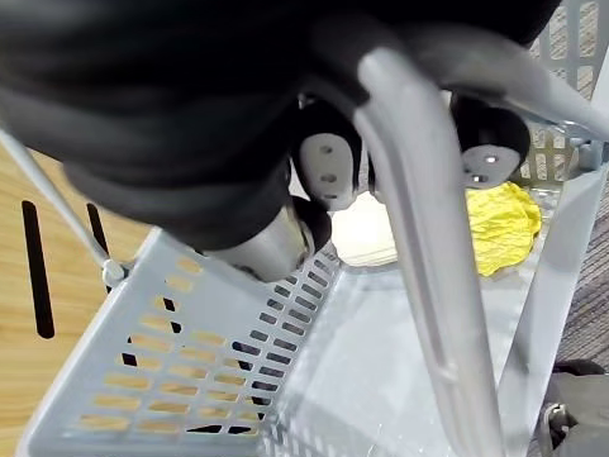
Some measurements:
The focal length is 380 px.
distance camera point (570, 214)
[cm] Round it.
17

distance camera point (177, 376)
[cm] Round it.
30

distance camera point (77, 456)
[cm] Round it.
25

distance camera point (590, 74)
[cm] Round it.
22

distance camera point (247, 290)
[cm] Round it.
33

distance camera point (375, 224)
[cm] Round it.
35

